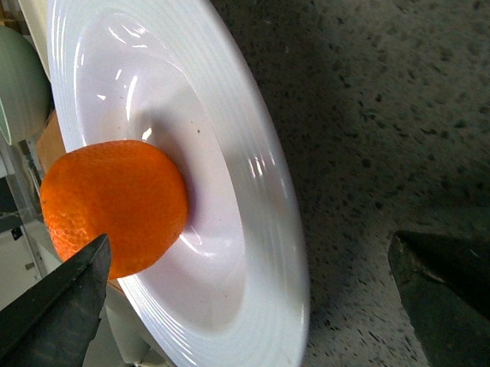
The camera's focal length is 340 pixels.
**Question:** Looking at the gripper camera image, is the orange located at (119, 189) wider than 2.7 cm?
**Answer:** Yes.

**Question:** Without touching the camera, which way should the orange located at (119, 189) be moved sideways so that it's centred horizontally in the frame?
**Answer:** right

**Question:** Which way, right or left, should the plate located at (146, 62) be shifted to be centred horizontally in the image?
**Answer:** right

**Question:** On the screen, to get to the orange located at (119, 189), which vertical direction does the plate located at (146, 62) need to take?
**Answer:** down

